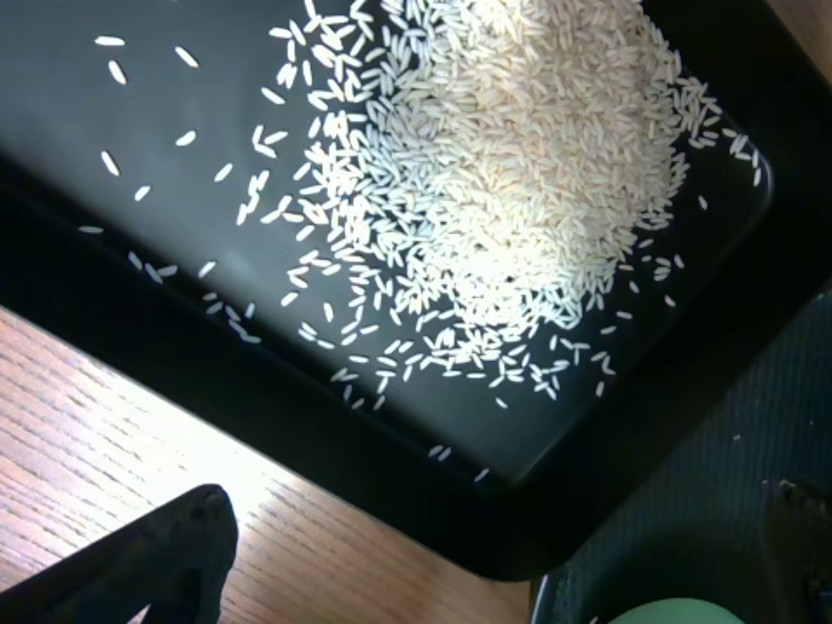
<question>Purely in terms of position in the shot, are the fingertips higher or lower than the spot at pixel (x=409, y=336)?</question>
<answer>lower</answer>
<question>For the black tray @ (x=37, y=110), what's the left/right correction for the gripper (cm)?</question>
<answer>13.1 centimeters left</answer>
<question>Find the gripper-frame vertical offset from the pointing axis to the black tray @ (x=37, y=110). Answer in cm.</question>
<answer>5.4 centimeters up</answer>
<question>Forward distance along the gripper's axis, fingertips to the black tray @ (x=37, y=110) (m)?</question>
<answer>0.096 meters</answer>
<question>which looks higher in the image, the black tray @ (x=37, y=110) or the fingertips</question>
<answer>the black tray @ (x=37, y=110)</answer>
